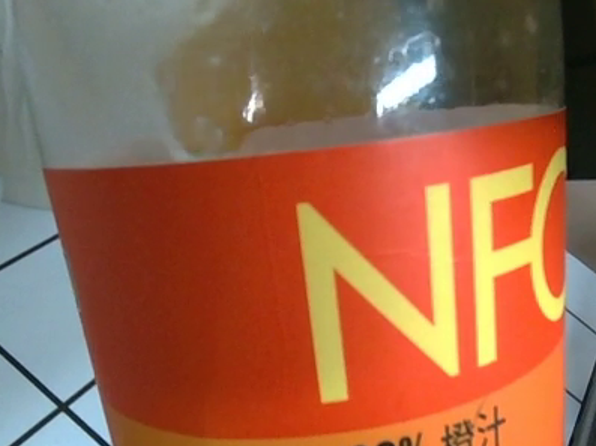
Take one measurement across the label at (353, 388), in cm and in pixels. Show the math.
Real size ≈ 4.8 cm
Endpoints: (108, 416), (561, 365)
Size in the image = √((561 − 108)² + (416 − 365)²) = 456 px
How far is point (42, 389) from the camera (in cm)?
34.9
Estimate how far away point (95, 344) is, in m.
0.061
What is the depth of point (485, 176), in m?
0.052
